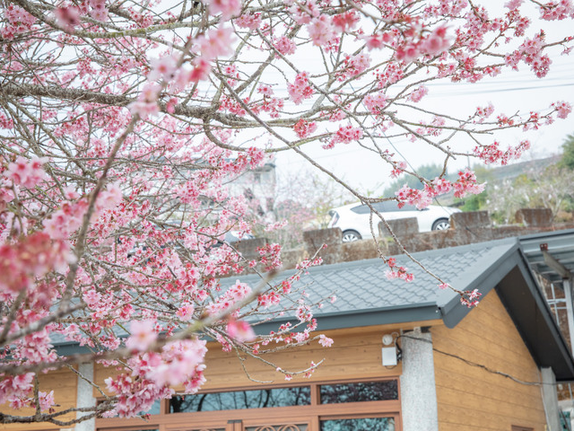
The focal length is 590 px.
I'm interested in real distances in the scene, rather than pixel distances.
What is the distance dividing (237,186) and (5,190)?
21679mm

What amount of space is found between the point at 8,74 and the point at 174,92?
44.1 inches

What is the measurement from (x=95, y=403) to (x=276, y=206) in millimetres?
16779

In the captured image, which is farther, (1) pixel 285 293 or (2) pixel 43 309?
(1) pixel 285 293

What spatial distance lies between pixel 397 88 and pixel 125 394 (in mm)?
2863

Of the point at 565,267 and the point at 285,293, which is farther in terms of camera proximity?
the point at 565,267

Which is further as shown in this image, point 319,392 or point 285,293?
point 319,392

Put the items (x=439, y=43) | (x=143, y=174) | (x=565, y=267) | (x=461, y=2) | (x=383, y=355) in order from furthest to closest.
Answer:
1. (x=565, y=267)
2. (x=143, y=174)
3. (x=383, y=355)
4. (x=461, y=2)
5. (x=439, y=43)

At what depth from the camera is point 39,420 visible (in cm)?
209

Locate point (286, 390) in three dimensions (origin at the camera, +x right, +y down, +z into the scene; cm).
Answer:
(0, 162, 548)

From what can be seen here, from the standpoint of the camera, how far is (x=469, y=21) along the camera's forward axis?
364 centimetres

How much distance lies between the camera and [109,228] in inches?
147

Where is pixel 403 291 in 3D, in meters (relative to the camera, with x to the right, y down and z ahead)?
(1.04, 0.68, 5.29)

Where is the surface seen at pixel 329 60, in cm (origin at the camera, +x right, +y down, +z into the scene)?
(24, -88, 337)

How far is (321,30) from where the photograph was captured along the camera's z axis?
2098 millimetres

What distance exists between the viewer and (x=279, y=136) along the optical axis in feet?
8.18

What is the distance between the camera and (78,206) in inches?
66.1

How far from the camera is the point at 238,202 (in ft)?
17.0

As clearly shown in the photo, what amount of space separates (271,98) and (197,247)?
124 centimetres

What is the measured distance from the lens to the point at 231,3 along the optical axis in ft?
5.21

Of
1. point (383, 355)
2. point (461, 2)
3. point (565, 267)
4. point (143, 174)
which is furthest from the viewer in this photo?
point (565, 267)

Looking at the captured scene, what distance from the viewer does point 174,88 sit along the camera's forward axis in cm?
389

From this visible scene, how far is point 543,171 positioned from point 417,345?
22501 mm
